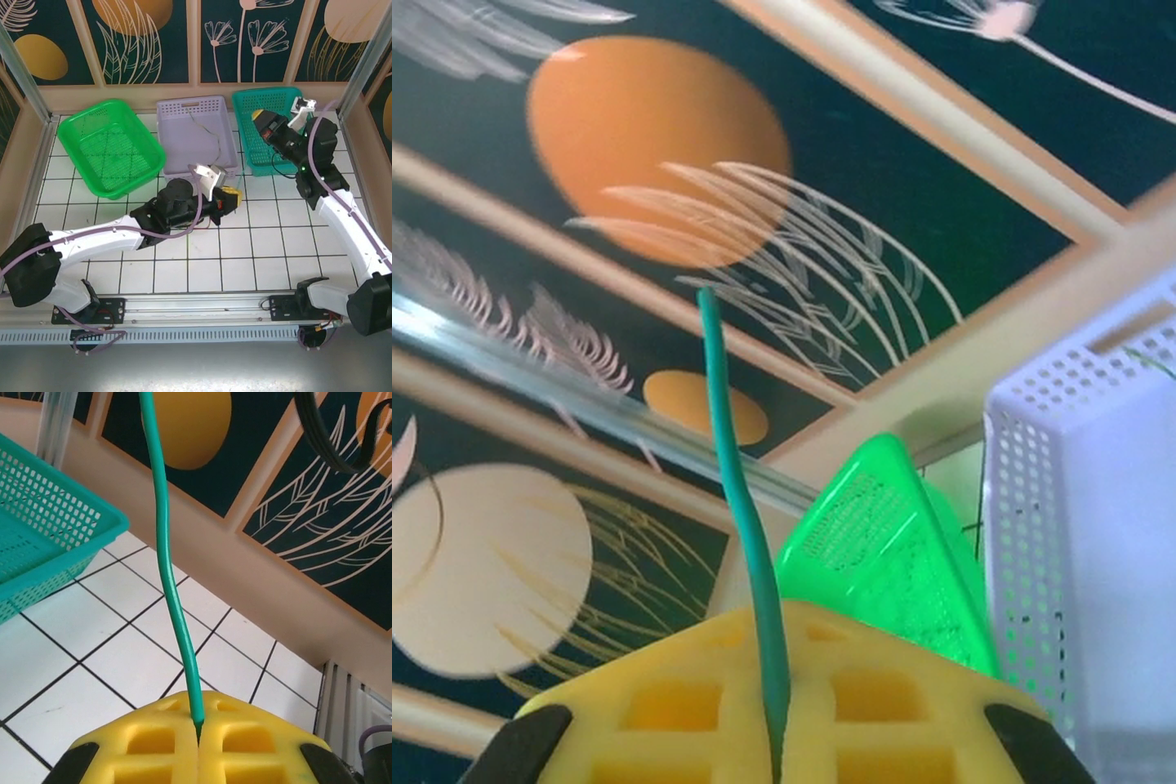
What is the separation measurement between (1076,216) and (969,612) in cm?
30.1

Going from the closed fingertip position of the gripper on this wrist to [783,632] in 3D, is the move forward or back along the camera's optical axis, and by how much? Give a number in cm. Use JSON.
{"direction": "back", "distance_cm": 1.7}

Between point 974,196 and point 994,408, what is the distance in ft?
0.589

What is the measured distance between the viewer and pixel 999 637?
441 mm

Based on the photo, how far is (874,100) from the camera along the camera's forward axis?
0.451 metres

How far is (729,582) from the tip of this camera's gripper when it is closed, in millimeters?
844

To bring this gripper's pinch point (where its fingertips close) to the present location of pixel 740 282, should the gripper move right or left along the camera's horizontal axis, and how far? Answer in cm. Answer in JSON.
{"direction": "left", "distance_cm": 4.2}

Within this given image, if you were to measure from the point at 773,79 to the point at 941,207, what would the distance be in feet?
0.533

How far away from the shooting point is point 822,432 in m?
0.843

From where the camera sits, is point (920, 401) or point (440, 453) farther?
point (440, 453)

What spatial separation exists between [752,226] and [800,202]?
0.055 metres

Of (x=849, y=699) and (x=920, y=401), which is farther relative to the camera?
(x=920, y=401)

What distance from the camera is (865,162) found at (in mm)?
495

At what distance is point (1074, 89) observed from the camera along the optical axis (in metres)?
0.415

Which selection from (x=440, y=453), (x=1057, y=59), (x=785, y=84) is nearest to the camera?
(x=1057, y=59)

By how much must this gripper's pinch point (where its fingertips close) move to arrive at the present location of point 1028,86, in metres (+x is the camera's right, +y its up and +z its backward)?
(0.158, 0.231, -0.327)

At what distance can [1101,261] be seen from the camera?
518mm

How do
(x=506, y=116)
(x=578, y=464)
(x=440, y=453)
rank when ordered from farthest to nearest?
(x=578, y=464), (x=440, y=453), (x=506, y=116)

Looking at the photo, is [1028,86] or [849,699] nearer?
[849,699]

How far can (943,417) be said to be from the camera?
2.454 feet

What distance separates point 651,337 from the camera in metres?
0.758

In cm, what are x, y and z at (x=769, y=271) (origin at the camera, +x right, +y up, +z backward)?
(-1.4, 11.4, -61.8)

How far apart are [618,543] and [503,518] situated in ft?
0.487

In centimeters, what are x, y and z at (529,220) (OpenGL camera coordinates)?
(-25.4, 17.2, -63.5)

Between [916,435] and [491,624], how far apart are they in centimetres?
55.7

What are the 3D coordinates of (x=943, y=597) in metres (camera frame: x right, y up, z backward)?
(0.153, -0.198, -0.625)

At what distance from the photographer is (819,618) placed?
8.3cm
